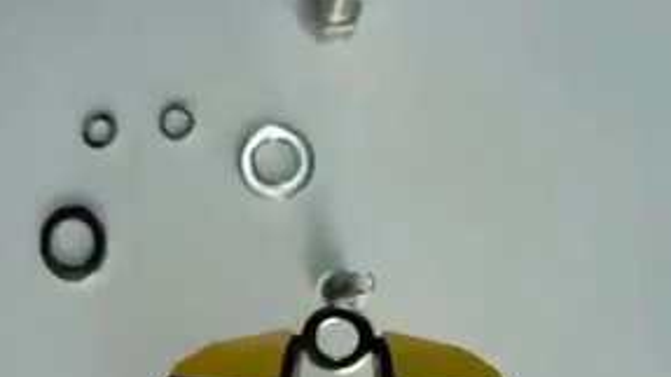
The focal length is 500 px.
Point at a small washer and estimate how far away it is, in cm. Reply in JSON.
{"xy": [274, 134], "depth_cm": 23.5}
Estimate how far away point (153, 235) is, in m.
0.212
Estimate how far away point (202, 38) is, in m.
0.254
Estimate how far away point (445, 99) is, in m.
0.254
